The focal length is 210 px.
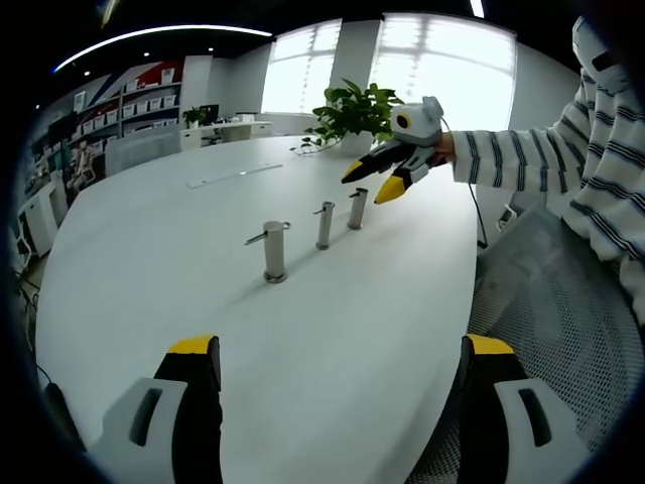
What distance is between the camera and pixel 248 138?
2.801 meters

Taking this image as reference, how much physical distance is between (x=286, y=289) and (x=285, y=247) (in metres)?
0.076

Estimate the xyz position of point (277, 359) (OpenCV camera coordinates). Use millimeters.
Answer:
(-48, 93, 152)

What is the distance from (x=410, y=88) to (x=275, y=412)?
286.7 centimetres

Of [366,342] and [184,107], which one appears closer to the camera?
[366,342]

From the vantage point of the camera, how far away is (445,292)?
247 mm

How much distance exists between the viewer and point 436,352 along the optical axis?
0.174 meters

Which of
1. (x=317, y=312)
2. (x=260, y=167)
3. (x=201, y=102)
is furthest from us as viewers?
(x=201, y=102)

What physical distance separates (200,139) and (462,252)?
3.142 m

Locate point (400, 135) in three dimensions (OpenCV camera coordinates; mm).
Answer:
(105, -179, 302)

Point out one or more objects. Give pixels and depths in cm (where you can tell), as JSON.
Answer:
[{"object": "striped sleeve", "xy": [524, 162]}, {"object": "potted plant", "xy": [353, 106], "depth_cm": 75.1}]

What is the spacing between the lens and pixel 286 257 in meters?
0.262

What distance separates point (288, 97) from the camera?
3.012 metres

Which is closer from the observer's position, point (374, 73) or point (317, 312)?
point (317, 312)

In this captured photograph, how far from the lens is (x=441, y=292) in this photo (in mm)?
247

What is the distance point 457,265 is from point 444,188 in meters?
0.563

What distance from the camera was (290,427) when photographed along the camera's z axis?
0.350 feet

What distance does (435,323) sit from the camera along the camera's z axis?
205mm
